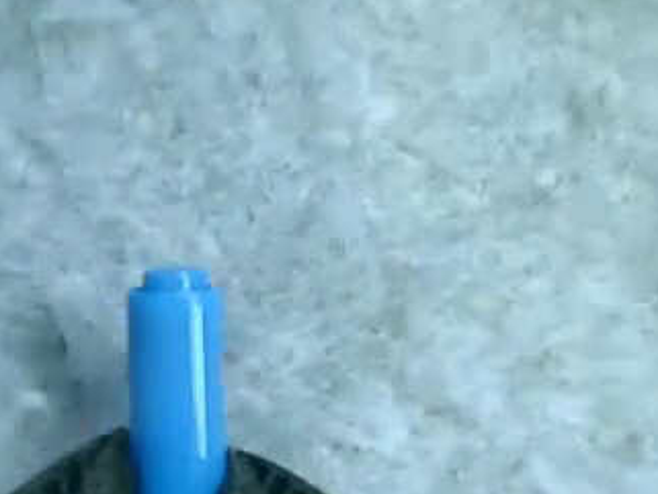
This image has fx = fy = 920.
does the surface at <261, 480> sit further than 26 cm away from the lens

no

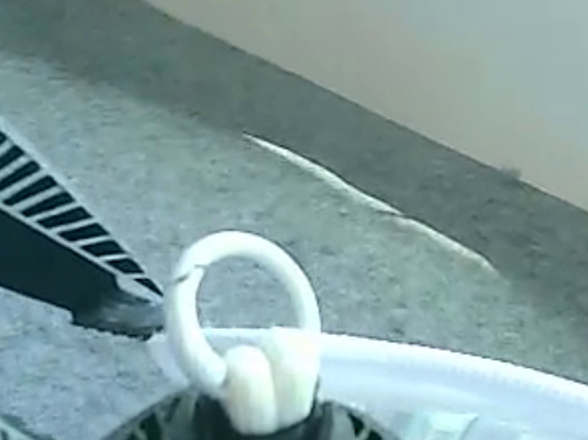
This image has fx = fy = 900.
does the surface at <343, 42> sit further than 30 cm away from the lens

yes

